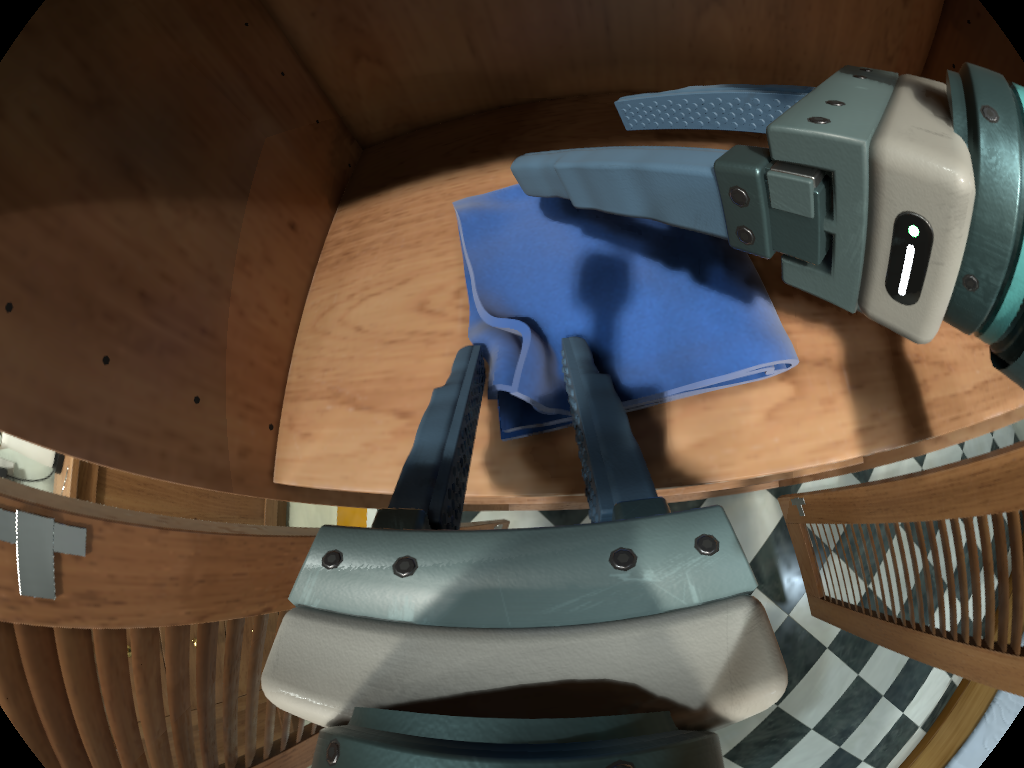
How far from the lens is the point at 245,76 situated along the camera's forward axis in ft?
0.499

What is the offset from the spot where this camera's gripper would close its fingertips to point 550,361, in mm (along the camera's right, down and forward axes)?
(13, 2, -2)

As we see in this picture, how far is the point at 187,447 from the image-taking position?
14.6 cm

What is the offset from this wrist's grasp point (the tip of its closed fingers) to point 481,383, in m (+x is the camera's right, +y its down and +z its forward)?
(-0.018, 0.012, -0.011)

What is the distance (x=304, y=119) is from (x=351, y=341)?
0.735 feet

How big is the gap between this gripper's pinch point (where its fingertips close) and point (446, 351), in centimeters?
5.8

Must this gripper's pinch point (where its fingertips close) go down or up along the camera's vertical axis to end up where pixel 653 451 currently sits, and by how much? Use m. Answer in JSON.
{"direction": "down", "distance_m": 0.044}

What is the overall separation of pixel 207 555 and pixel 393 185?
12.51 inches

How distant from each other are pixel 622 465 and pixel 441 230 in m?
0.217

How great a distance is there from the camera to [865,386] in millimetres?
138

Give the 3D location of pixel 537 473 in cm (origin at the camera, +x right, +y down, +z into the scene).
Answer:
(1.2, 4.3, 17.2)

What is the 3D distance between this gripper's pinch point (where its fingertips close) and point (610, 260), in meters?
0.070

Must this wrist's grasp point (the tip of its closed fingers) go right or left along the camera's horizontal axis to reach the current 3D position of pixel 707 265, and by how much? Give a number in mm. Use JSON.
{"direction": "right", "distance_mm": 92}

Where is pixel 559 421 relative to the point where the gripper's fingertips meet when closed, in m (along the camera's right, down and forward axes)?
(0.017, 0.030, 0.001)

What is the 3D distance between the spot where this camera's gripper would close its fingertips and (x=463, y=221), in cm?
9.2

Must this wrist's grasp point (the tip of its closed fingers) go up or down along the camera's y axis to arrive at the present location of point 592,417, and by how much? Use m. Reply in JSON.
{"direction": "down", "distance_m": 0.022}

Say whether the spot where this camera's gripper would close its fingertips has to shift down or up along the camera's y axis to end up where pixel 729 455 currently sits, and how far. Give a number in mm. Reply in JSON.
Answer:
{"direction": "down", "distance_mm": 47}

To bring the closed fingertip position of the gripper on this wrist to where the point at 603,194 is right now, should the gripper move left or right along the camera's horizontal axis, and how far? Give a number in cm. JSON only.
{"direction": "right", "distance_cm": 2.2}

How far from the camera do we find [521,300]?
0.182m

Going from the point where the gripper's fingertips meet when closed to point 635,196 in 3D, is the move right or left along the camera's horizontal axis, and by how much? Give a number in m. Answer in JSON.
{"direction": "right", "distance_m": 0.028}
